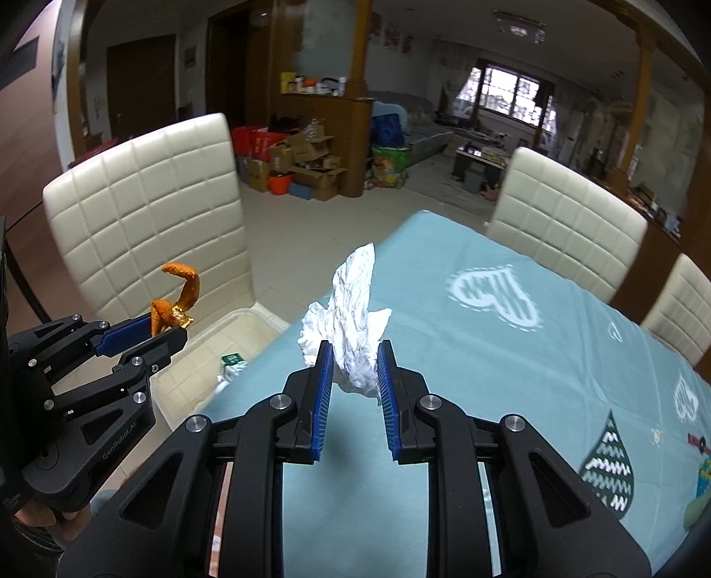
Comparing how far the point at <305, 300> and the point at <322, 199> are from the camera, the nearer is the point at <305, 300>.
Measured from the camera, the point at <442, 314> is 1.2 feet away.
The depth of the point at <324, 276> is 5.0 feet.
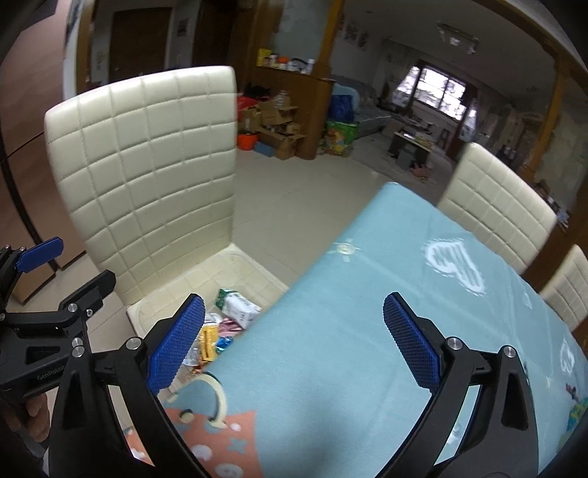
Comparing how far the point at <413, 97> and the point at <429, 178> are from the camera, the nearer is the point at <429, 178>.
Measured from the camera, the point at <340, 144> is 7.8 feet away.
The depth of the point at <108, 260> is 1.1 feet.
